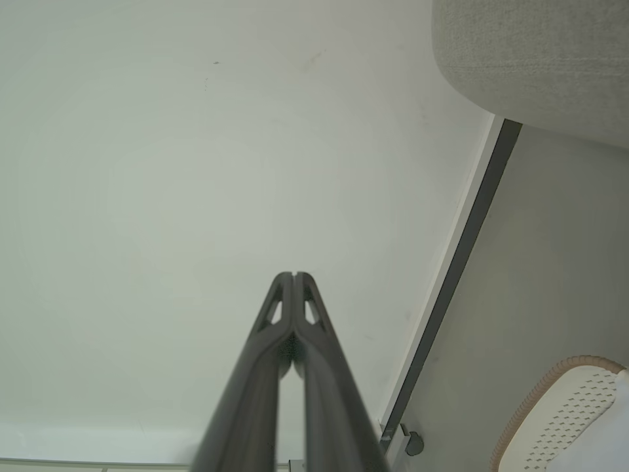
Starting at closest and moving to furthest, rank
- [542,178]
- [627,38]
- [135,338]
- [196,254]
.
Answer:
[627,38] < [542,178] < [196,254] < [135,338]

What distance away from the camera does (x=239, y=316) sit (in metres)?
0.796

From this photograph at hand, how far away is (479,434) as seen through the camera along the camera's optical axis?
695 millimetres

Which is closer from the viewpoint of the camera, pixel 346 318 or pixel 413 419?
pixel 346 318

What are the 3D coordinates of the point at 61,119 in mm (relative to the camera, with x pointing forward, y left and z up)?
(556, 453, 210)

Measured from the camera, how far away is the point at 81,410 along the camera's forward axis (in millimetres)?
881

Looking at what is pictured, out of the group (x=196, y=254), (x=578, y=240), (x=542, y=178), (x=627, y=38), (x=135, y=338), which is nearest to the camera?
(x=627, y=38)

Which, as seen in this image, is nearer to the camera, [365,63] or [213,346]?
[365,63]

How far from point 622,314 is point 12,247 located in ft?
3.633

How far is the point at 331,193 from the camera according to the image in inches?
26.83

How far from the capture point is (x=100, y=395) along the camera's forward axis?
86.5 cm

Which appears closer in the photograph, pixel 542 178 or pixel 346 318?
pixel 542 178

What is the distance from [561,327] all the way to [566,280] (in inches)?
3.16

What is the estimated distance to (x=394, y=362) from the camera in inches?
36.77

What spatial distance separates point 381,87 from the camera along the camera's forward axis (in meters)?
0.604

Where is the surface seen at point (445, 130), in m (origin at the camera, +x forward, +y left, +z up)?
(0.654, -0.253, 0.206)

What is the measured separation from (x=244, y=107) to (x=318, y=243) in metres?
0.316

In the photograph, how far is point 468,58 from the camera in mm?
306

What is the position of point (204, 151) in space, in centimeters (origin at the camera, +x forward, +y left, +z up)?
(61.3, 21.1, 16.1)

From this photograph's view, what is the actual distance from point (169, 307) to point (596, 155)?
2.910 ft

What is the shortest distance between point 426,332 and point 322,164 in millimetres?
552

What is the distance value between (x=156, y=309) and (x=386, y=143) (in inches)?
25.57

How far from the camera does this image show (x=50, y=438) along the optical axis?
92.5 centimetres
